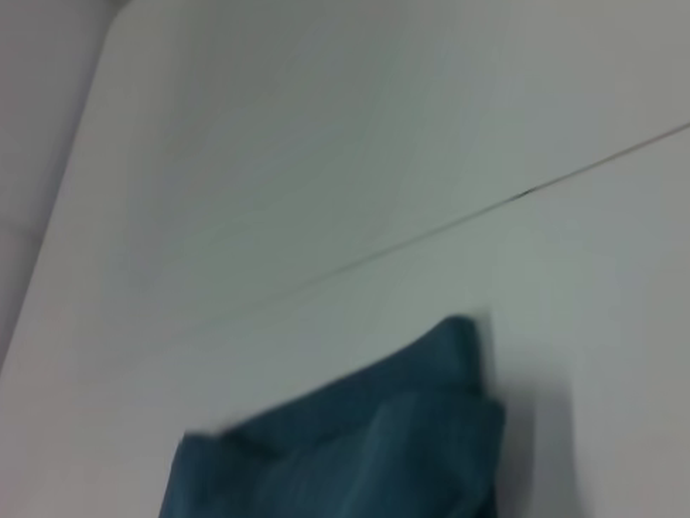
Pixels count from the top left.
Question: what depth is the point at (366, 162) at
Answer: 578 mm

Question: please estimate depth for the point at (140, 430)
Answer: 648 mm

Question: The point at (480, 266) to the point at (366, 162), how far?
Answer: 156 mm

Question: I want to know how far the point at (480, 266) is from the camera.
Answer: 450 mm

